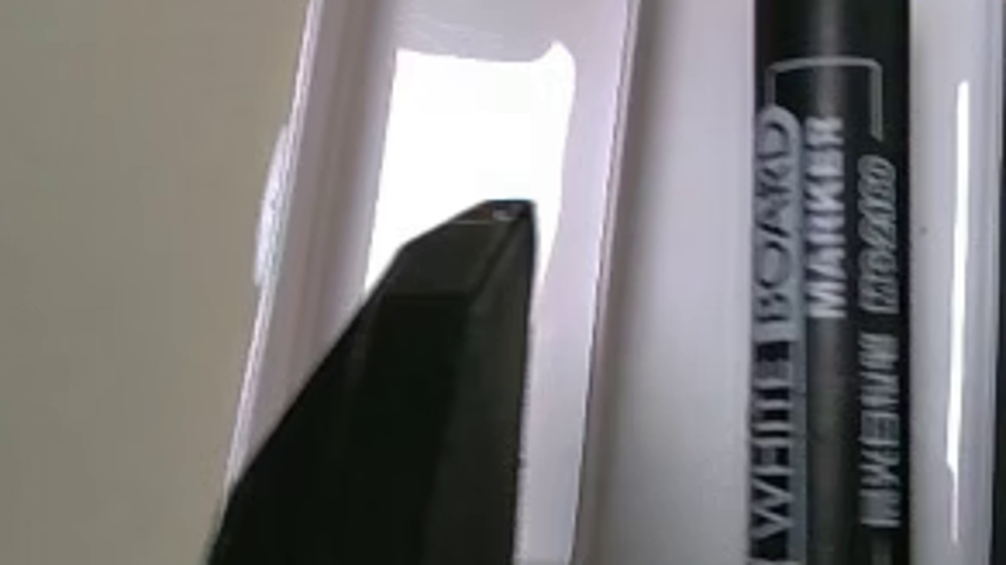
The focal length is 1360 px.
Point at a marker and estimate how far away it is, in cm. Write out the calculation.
Location: (828, 235)
Edges: (752, 366), (907, 366)
Size in the image = 907 - 752 = 155 px
True size ≈ 1.7 cm
Depth = focal length · true size / size in the image = 1360 · 1.7 / 155 = 14.9 cm
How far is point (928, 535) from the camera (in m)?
0.159
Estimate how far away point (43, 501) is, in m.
0.157
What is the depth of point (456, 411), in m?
0.090
